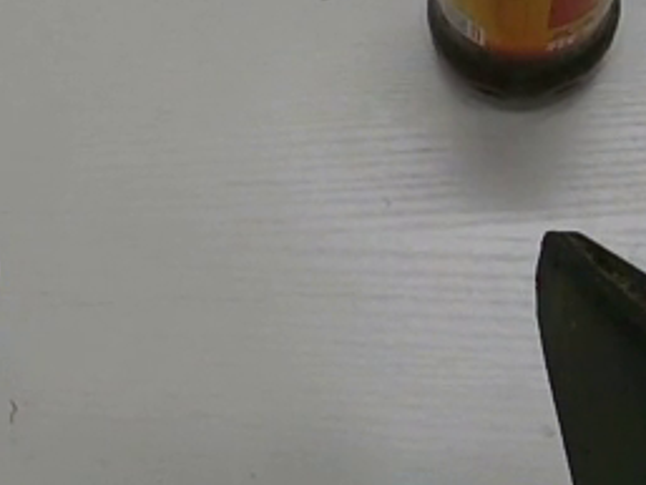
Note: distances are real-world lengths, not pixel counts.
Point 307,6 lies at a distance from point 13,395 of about 0.182 meters.
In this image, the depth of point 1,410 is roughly 0.361 meters.
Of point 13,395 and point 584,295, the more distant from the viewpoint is point 13,395.
